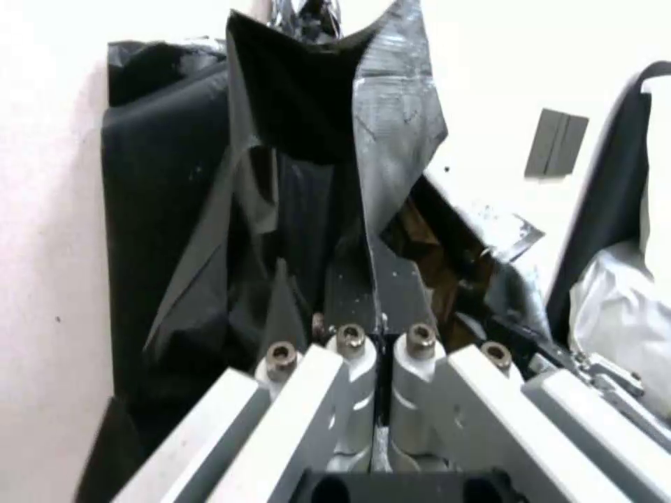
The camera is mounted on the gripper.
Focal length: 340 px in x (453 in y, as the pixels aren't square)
Query: Camera-to-surface at (37, 228) range in cm?
Result: 23.4
Query: What is the true 3D distance from the surface at (103, 358) to the surface at (168, 132) in cm?
Result: 17.2
Query: Between the surface at (168, 132) and the surface at (463, 33), which is nearer the lens?
Result: surface at (168, 132)
Query: Which sits in front relative to the camera, the surface at (103, 358) or the surface at (588, 26)?
Result: surface at (103, 358)
Query: From this vantage point, how far off is the surface at (643, 200) in cm?
Result: 73.4
Query: I want to know how far the surface at (594, 341) is from the camera. Give it in cm.
Result: 80.7
